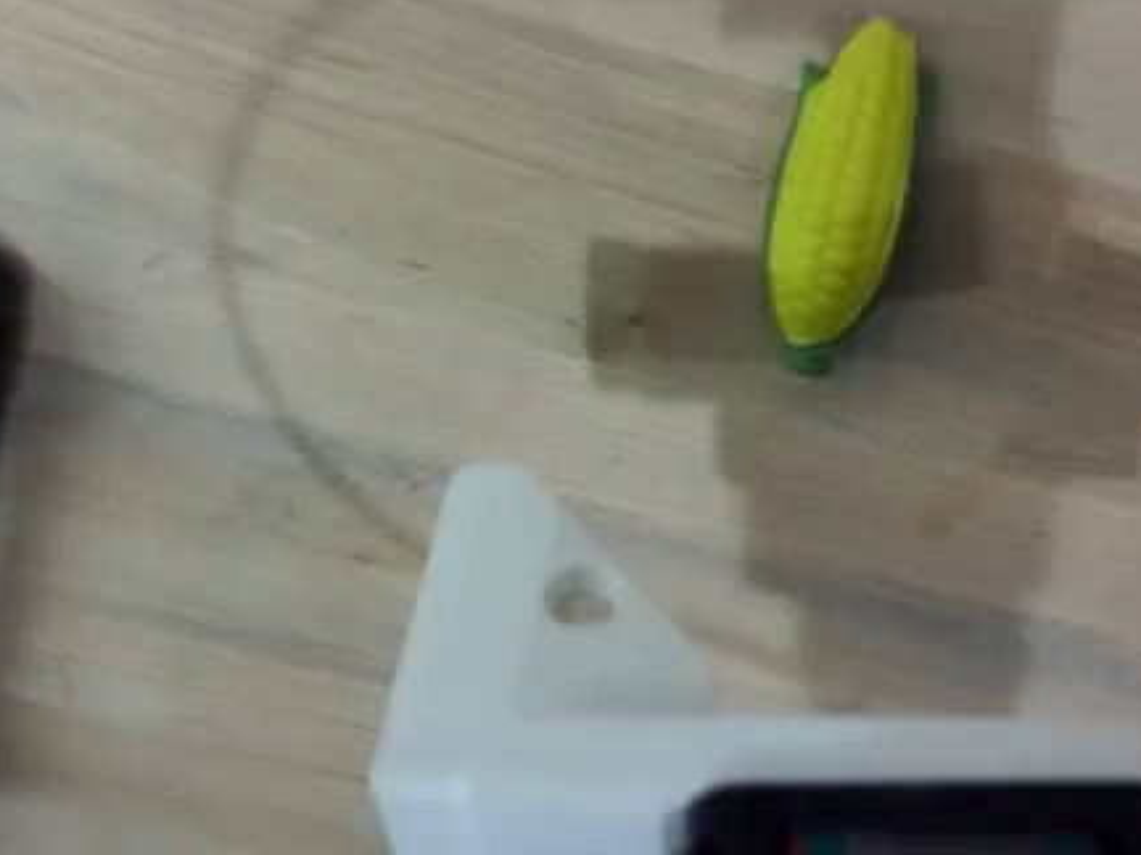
Estimate how far from the lens the corn cob is. Report lengths in millimetres. Tell me briefly.
In this image, the depth of the corn cob is roughly 237 millimeters.
is the corn cob over 20 millimeters wide
Yes or no?
yes
What size is the corn cob along its longest edge? Report lengths in millimetres. Tell me briefly.
Lengthwise, the corn cob comes in at around 95 millimeters.
